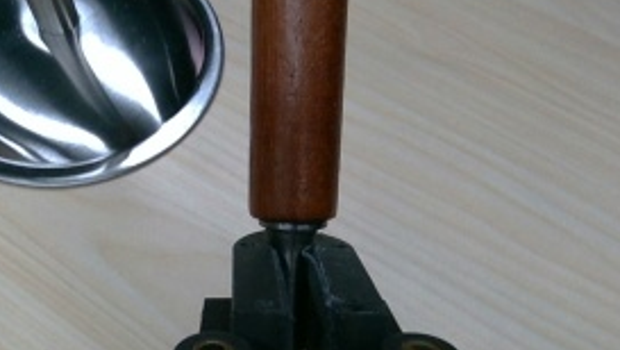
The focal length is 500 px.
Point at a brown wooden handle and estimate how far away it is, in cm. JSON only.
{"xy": [298, 10], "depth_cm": 8.2}
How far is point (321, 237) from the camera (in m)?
0.099
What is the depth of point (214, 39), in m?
0.244
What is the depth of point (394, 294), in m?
0.202
